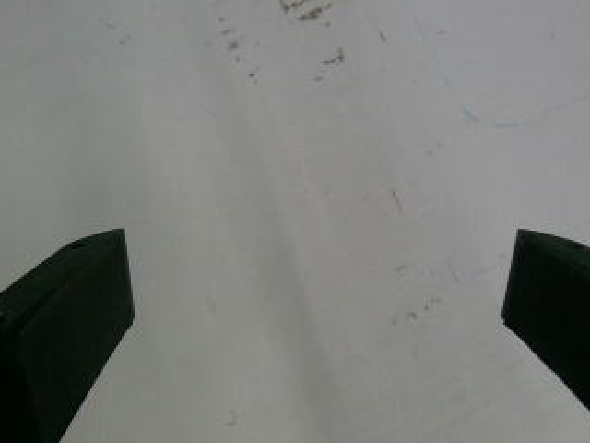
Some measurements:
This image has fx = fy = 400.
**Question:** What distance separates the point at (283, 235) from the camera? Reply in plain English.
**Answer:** I'd say 233 mm.

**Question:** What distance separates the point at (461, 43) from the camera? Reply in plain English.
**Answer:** I'd say 259 mm.

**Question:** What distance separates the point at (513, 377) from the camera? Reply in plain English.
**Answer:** I'd say 231 mm.

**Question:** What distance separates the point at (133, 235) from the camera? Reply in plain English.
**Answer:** I'd say 227 mm.

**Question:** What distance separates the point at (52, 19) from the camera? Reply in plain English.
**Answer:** I'd say 242 mm.

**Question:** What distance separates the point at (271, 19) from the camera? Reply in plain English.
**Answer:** I'd say 252 mm.

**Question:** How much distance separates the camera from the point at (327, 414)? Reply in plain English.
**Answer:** Roughly 220 mm from the viewpoint.

